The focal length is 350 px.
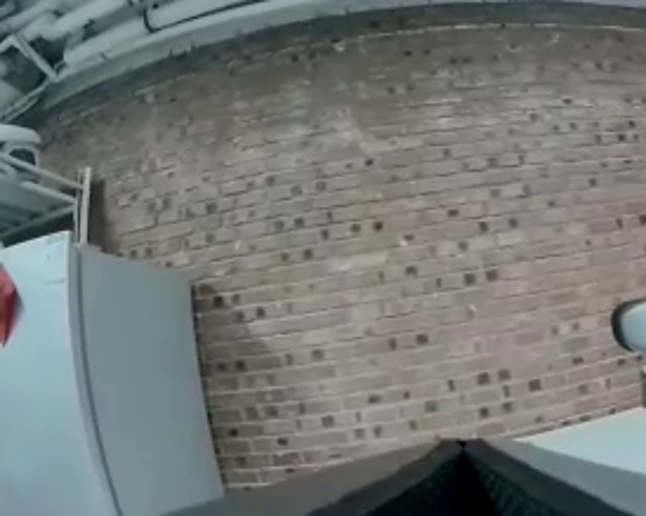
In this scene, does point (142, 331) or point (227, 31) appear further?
point (227, 31)

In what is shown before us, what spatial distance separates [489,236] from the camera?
114.7cm

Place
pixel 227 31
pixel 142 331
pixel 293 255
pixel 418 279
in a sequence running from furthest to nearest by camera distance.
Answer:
pixel 227 31, pixel 293 255, pixel 418 279, pixel 142 331

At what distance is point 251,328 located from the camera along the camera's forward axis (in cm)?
133.1

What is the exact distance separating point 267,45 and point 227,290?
3.453ft

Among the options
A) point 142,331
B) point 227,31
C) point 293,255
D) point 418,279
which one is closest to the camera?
point 142,331

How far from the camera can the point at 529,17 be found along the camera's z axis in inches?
48.26

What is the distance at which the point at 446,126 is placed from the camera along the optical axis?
4.087 ft

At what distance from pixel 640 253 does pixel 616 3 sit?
1.30m

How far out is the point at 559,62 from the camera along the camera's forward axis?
116.1 cm

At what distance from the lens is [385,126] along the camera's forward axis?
1307 millimetres

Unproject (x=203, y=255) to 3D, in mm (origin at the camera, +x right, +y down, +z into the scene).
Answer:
(-456, -10, 1422)

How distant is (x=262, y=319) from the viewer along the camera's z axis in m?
1.32

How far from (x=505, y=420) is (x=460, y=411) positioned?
166 mm

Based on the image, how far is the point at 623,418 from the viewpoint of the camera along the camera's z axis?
0.85 m

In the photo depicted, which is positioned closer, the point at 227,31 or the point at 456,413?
the point at 456,413

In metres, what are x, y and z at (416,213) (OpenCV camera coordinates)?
(0.322, -0.162, 1.229)

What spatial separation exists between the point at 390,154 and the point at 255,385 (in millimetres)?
973

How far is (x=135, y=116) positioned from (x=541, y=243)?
1833 millimetres

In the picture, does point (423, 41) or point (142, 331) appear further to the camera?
point (423, 41)

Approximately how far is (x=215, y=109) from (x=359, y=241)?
854mm

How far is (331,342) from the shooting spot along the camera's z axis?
4.086 feet

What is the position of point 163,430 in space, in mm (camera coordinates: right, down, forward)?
(-493, 492, 1028)
